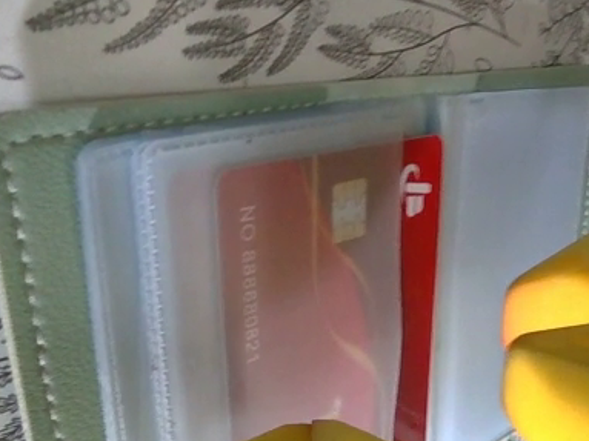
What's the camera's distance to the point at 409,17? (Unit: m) 0.12 m
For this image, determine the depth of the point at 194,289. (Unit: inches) 4 in
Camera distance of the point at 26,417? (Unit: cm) 9 cm
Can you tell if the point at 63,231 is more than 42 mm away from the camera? yes
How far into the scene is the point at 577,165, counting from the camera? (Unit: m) 0.17 m
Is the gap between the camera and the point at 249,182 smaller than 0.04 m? no
